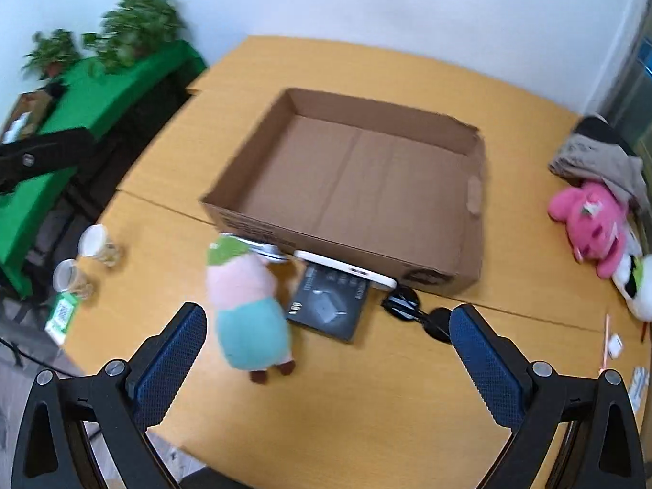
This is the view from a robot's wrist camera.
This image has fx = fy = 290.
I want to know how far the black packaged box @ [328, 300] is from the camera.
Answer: 15 in.
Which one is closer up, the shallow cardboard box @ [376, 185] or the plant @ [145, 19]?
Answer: The shallow cardboard box.
